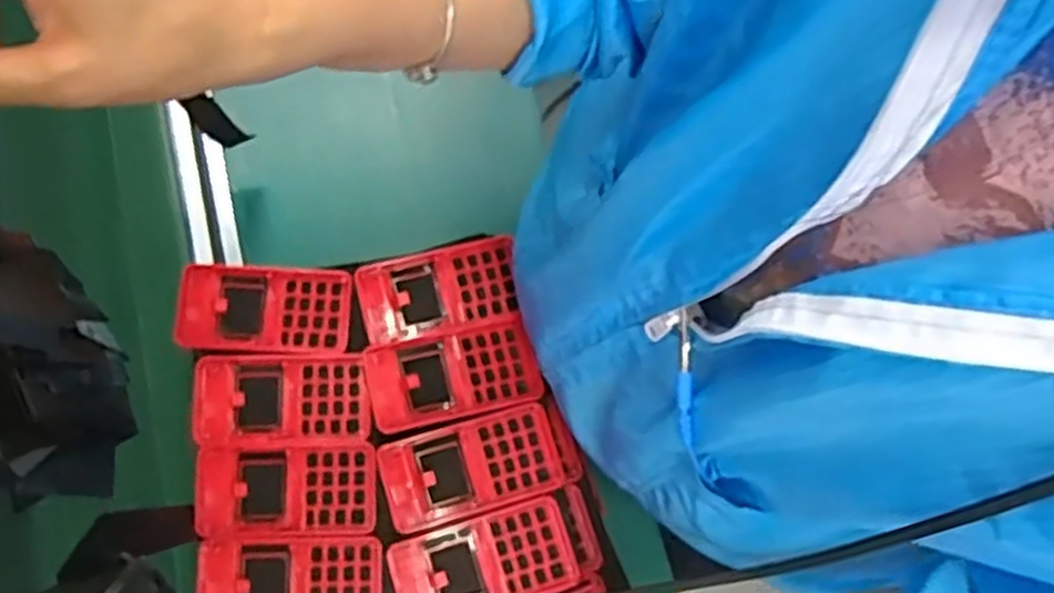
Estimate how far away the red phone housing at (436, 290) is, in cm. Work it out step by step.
Edges: (359, 311), (513, 274)
True span ~ 11.7 cm
Span in pixels = sqrt((513 - 359)**2 + (311 - 274)**2) = 158 px
Focal length ~ 850 px
Depth = focal length * true span / span in pixels = 850 * 11.7 / 158 = 62.9 cm
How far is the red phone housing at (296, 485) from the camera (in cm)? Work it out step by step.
Edges: (194, 497), (377, 491)
True span ~ 12.6 cm
Span in pixels = sqrt((377 - 194)**2 + (497 - 491)**2) = 183 px
Depth = focal length * true span / span in pixels = 850 * 12.6 / 183 = 58.5 cm
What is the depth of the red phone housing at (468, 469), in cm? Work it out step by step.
Edges: (382, 497), (573, 442)
True span ~ 13.8 cm
Span in pixels = sqrt((573 - 382)**2 + (497 - 442)**2) = 199 px
Depth = focal length * true span / span in pixels = 850 * 13.8 / 199 = 58.9 cm
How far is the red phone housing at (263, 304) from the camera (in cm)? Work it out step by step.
Edges: (176, 307), (353, 311)
True span ~ 12.8 cm
Span in pixels = sqrt((353 - 176)**2 + (311 - 307)**2) = 177 px
Depth = focal length * true span / span in pixels = 850 * 12.8 / 177 = 61.5 cm
